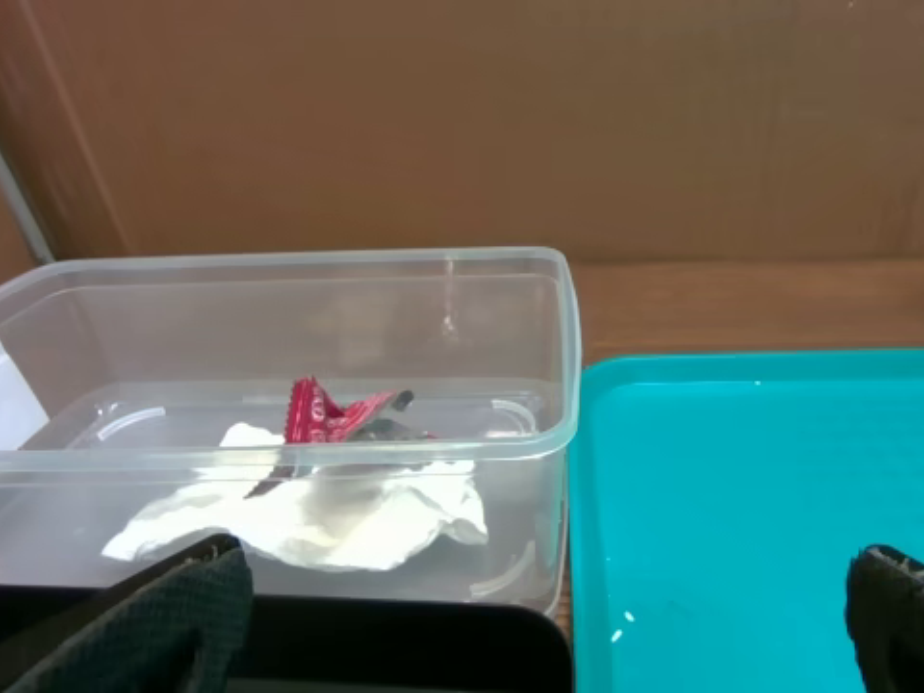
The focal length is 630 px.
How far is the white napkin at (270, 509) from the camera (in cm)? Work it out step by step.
Physical size ≈ 13.4 cm
Endpoints: (151, 503), (484, 520)
Size in pixels = √((484 - 151)² + (520 - 503)²) = 333 px
Distance from the camera = focal length × physical size / size in pixels = 630 × 13.4 / 333 = 25.4 cm
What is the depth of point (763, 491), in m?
0.337
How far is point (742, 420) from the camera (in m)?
0.391
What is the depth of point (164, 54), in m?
0.535
